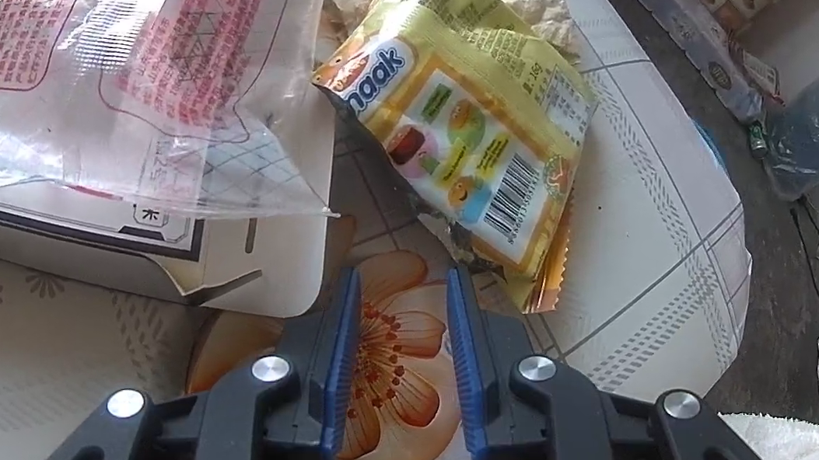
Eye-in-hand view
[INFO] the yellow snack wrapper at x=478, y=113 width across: 3.5 in
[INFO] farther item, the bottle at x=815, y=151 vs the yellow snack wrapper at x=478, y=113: the bottle
